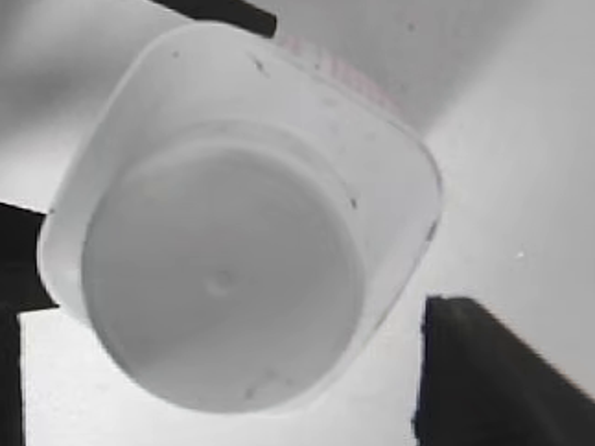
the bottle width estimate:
6 centimetres
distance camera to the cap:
12 centimetres
